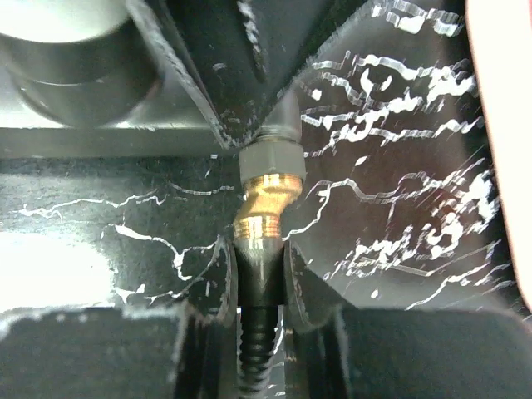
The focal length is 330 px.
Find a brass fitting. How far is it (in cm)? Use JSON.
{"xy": [270, 193], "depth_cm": 12.7}
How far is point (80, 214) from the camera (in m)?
0.171
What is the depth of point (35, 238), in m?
0.163
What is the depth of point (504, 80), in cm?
28.0
